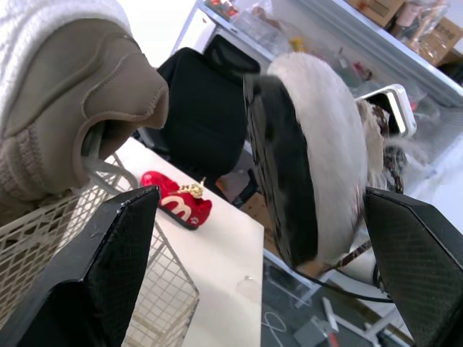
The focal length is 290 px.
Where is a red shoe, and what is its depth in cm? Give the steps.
Pixel: (182, 202)
Endpoints: (148, 171), (207, 217)
Size in the image = sqrt((207 - 148)**2 + (217 - 171)**2) = 75 px
Real size ~ 15.9 cm
Distance from the camera = focal length * real size / size in the image = 290 * 15.9 / 75 = 61.5 cm
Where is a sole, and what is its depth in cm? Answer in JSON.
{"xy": [278, 144], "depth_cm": 9.0}
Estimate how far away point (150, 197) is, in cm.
9.0
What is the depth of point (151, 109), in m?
0.173
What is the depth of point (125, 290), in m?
0.071
